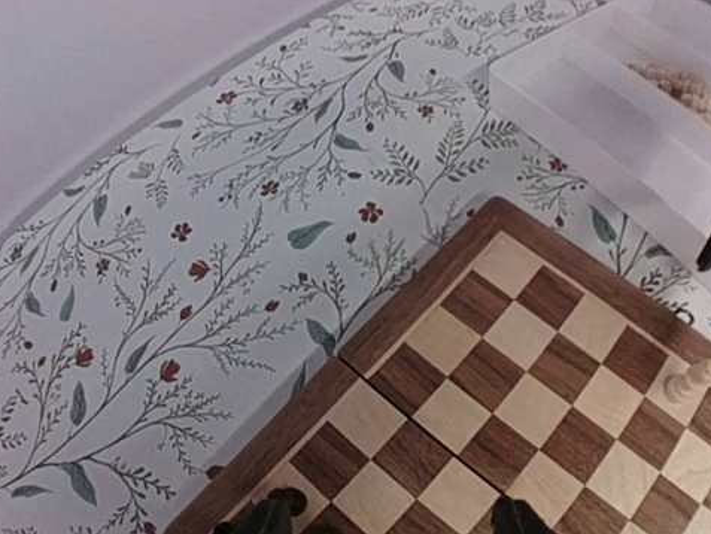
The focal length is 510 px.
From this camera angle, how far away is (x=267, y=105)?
423 mm

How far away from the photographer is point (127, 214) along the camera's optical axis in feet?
1.265

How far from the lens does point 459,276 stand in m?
0.287

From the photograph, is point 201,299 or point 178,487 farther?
point 201,299

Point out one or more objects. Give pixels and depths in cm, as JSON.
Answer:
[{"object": "white ridged tray", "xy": [619, 124], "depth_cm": 35.7}]

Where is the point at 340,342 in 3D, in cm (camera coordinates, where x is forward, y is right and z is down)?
(30.5, -0.9, 4.5)

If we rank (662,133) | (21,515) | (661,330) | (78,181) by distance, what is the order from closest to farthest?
(661,330)
(21,515)
(662,133)
(78,181)

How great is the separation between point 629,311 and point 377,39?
336 mm

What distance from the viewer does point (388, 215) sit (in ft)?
1.136

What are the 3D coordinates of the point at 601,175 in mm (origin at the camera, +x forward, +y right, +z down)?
(320, 169, -64)

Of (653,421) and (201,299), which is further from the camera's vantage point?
(201,299)

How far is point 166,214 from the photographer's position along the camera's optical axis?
37.8cm

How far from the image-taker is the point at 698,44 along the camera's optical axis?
0.402 meters

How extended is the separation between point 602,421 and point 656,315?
73mm

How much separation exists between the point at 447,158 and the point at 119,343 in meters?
0.270

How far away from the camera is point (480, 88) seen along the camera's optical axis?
0.399 meters

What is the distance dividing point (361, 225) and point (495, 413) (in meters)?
0.158

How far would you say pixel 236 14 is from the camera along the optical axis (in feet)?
1.498
